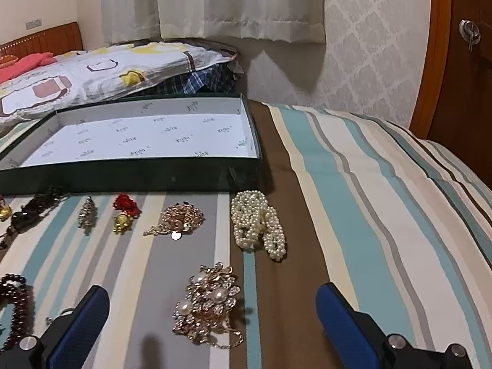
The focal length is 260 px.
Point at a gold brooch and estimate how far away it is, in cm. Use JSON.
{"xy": [210, 303], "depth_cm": 13.9}
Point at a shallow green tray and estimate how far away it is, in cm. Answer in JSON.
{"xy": [118, 177], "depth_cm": 22.3}
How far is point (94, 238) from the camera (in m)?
0.191
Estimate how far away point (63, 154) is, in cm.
30.4
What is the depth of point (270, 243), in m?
0.177
